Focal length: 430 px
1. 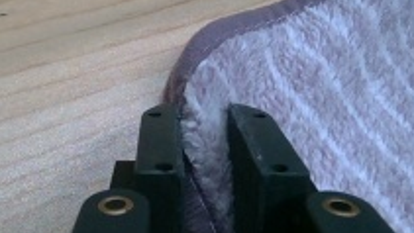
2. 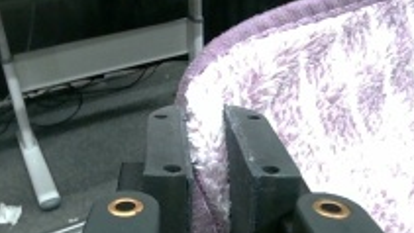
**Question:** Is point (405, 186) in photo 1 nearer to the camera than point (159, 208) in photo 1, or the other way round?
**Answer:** Point (159, 208) in photo 1

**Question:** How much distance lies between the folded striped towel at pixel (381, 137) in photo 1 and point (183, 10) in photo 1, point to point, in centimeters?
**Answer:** Approximately 7.5 centimeters

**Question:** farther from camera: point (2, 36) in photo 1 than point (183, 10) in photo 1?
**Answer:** No

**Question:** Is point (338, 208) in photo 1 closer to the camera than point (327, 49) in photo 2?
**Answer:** Yes

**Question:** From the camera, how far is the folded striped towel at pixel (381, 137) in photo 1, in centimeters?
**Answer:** Approximately 12.6 centimeters

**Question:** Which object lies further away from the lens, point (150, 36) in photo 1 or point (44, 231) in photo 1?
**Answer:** Point (150, 36) in photo 1

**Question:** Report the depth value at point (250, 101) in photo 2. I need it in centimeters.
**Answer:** Approximately 11.1 centimeters

